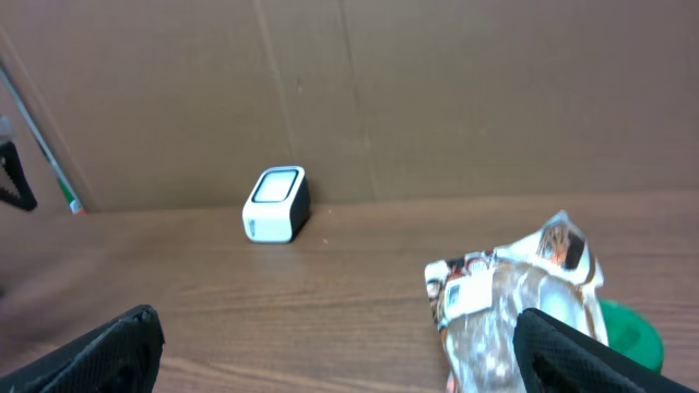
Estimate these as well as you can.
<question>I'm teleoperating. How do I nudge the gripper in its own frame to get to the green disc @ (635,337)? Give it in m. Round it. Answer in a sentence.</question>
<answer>To land the fingertips on the green disc @ (635,337), translate the gripper 0.18 metres right, 0.10 metres down and 0.09 metres forward.</answer>
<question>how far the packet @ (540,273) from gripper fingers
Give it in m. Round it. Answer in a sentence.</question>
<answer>The straight-line distance between the gripper tips and the packet @ (540,273) is 0.21 metres.</answer>
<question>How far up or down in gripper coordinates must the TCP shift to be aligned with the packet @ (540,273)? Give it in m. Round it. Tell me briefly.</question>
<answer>You'd move 0.09 metres down.</answer>
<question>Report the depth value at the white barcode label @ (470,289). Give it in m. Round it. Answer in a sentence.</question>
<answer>From where the picture was taken, the white barcode label @ (470,289) is about 0.28 metres away.</answer>
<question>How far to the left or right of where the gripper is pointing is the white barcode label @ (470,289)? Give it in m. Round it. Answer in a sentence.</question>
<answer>The lateral move that lines the hand up with the white barcode label @ (470,289) is 0.10 metres right.</answer>
